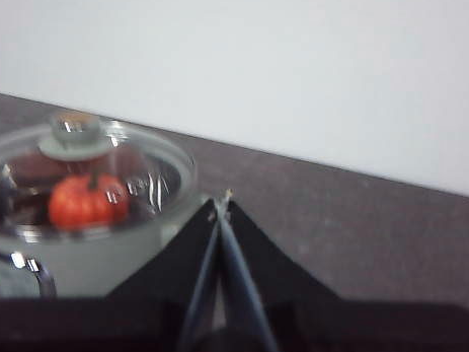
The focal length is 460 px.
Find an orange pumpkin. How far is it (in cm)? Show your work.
Location: (93, 199)
Edge pixels: (49, 204), (128, 197)
Apparent size = √((128 − 49)² + (204 − 197)²) = 79 px
Physical size ≈ 8.3 cm
Depth = focal length × physical size / apparent size = 460 × 8.3 / 79 = 48.3 cm
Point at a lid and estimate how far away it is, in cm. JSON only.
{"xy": [75, 177], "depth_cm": 50.7}
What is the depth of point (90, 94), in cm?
98.3
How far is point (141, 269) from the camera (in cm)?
8.9
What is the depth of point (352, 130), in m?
0.797
